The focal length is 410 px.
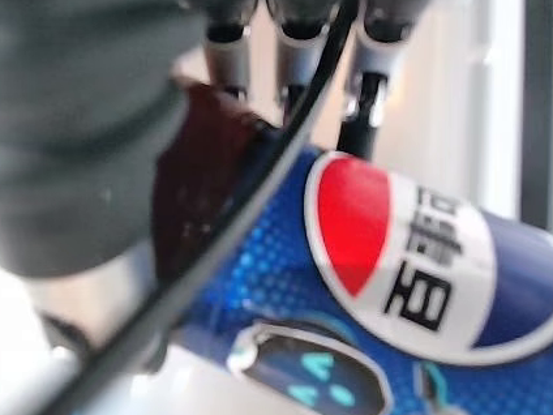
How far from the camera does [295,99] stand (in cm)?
12.2

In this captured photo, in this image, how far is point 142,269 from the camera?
0.071 meters

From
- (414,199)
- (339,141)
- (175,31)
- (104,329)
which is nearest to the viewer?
(175,31)

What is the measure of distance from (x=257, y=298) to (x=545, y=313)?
5.5 centimetres

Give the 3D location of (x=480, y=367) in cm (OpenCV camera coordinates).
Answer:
(3.8, 3.0, 8.1)

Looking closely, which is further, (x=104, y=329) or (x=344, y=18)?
(x=344, y=18)

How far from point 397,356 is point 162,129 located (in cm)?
6.2

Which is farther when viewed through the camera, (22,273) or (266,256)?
(266,256)

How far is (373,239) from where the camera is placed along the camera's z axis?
0.088 m

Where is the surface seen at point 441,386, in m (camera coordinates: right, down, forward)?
(0.031, 0.035, 0.082)

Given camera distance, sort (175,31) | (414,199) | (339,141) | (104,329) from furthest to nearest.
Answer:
(339,141) > (414,199) > (104,329) > (175,31)

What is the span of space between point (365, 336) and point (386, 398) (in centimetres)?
1.4

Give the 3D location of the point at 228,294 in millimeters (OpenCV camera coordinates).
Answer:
(-10, 19, 88)

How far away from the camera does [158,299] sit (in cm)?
5.8

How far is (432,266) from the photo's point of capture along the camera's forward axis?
0.283ft

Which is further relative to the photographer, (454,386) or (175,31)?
(454,386)

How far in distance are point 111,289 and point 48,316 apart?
0.046 ft

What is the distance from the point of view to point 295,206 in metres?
0.091

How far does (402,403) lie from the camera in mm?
84

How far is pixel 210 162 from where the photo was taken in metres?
0.092

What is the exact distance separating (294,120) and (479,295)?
0.049 m

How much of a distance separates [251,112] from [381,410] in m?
0.071

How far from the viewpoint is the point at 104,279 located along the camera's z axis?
0.067 meters
